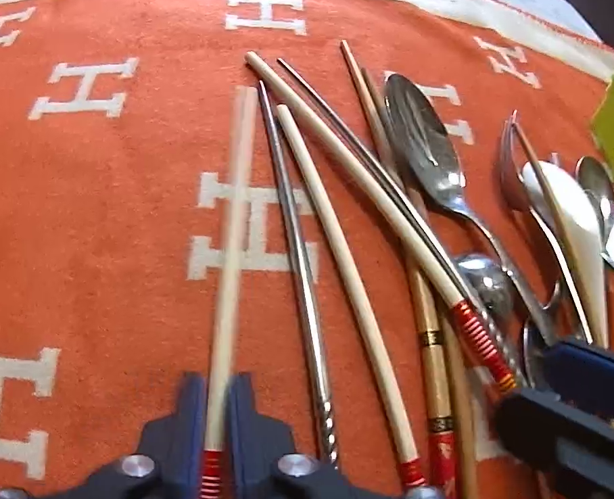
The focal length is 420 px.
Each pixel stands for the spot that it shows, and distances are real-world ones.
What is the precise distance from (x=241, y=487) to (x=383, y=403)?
0.071m

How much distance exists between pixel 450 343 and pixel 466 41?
216mm

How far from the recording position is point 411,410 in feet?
0.442

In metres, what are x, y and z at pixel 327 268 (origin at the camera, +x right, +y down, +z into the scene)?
(0.008, 0.007, 0.152)

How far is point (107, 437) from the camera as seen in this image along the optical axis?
109 mm

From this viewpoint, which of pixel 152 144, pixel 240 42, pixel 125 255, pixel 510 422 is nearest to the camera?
pixel 510 422

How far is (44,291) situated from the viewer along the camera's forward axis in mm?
124

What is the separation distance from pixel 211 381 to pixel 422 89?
184mm

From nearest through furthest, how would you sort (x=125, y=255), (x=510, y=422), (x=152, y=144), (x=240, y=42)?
1. (x=510, y=422)
2. (x=125, y=255)
3. (x=152, y=144)
4. (x=240, y=42)

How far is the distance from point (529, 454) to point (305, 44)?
212mm

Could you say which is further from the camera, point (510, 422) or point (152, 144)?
point (152, 144)

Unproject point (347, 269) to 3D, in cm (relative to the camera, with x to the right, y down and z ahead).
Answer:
(1.5, 0.7, 14.9)

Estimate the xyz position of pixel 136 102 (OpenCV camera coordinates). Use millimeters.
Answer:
(-75, -69, 170)

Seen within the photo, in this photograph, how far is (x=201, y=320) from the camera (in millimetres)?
133

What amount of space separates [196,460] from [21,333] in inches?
3.34

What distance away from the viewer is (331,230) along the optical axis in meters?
0.155

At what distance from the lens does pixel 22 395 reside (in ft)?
0.350

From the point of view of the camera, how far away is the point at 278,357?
0.133 meters

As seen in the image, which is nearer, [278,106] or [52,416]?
[52,416]

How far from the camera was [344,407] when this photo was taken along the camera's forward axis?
0.428 feet

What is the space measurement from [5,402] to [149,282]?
2.64 inches

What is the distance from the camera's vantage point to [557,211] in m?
0.168

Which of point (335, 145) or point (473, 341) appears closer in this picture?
point (473, 341)
